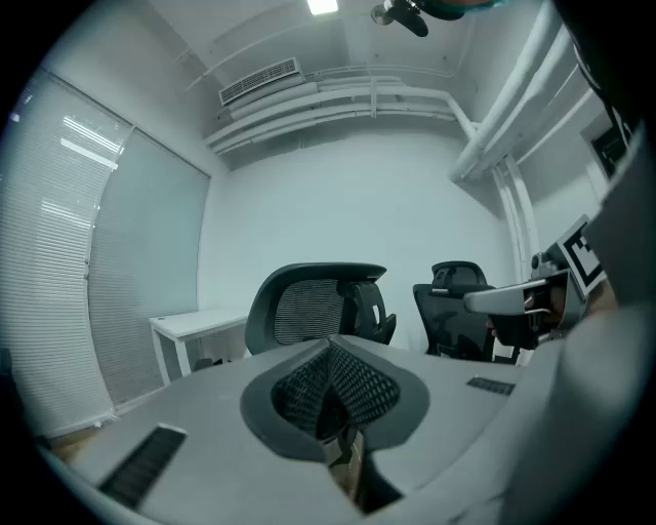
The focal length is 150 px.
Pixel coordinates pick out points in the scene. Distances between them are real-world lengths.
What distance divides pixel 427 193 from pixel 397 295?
3.325 ft

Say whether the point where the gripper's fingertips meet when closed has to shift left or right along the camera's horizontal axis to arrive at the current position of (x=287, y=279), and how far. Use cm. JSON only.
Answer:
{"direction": "left", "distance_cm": 6.6}

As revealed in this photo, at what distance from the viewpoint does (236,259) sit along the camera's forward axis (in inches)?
62.31

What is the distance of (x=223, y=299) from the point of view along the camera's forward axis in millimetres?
1556

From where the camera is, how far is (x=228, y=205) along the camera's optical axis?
1.735 meters

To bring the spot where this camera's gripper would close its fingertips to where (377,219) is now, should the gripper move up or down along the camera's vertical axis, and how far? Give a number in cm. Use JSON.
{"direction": "up", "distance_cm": 42.0}

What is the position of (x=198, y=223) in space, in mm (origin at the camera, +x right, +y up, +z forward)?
(-1420, 420, 1405)

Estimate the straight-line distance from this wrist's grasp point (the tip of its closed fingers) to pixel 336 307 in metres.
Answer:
0.167

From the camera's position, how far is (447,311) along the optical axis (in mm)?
642

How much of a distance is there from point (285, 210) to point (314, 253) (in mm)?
566

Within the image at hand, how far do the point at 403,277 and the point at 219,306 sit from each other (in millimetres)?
1957

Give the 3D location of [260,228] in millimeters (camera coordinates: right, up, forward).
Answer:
(-702, 350, 1567)

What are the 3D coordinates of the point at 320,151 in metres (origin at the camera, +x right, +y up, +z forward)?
(-0.069, 1.258, 1.556)

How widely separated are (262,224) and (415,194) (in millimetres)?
1568

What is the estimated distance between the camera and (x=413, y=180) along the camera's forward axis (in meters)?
1.296

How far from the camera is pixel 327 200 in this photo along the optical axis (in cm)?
144.8

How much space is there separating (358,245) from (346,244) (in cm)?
10.0

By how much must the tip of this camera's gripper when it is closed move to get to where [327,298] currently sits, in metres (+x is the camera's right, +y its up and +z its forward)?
(-0.006, -0.014, 0.157)

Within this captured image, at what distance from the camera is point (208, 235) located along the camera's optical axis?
1541mm

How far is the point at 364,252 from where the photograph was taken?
1311mm

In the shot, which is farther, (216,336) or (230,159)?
(230,159)

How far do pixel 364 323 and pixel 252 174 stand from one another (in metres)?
2.159

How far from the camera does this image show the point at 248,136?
1.400 meters

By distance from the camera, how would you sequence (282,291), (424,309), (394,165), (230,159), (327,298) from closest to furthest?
(282,291) → (327,298) → (424,309) → (394,165) → (230,159)

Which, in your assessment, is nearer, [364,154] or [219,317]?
[219,317]

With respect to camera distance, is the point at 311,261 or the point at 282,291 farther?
the point at 311,261

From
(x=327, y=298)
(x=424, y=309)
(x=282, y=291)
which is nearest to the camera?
(x=282, y=291)
